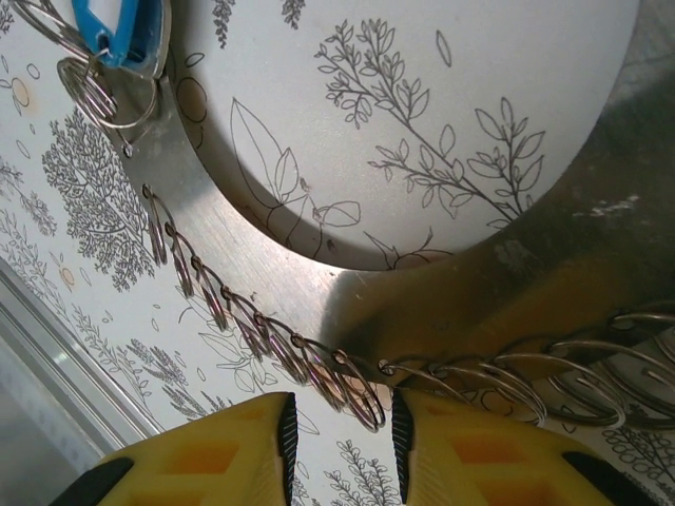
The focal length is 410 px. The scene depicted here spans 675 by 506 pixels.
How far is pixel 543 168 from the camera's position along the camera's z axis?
6.7cm

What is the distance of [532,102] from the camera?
6.4 centimetres

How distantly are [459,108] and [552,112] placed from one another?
0.015 m

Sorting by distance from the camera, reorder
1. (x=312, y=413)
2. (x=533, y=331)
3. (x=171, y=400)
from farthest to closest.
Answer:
(x=171, y=400), (x=312, y=413), (x=533, y=331)

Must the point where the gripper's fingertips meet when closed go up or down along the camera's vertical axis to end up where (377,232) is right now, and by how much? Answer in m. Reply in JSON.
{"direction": "up", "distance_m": 0.040}

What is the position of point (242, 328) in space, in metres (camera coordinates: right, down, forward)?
(-0.029, 0.023, 0.123)

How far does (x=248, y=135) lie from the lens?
0.095 m

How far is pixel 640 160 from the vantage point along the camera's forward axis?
6.0 centimetres

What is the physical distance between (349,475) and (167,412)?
89 mm

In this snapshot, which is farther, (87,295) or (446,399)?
(87,295)

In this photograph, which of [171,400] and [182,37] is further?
[171,400]

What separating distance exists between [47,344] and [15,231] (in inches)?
2.67

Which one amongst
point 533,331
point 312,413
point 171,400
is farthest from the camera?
point 171,400

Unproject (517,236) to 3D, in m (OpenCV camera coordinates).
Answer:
(0.031, -0.003, 0.072)

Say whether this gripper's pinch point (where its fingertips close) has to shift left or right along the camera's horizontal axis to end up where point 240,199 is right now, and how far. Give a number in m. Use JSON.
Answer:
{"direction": "left", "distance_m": 0.026}

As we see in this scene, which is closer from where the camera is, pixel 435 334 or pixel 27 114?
pixel 435 334

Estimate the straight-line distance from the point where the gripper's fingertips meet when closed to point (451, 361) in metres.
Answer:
0.026

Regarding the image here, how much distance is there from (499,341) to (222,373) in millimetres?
94

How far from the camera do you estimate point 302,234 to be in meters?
0.098

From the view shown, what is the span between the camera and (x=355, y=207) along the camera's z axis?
0.288 ft

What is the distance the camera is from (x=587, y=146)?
6.2cm

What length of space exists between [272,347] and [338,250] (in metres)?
0.041

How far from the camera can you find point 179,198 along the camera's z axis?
0.114 meters

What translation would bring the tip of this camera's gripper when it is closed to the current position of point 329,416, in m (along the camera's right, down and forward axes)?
(-0.004, 0.012, 0.025)

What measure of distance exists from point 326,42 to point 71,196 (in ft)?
0.383

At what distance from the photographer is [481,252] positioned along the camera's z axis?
0.252 feet

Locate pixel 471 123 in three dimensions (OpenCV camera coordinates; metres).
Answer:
(0.022, -0.022, 0.070)
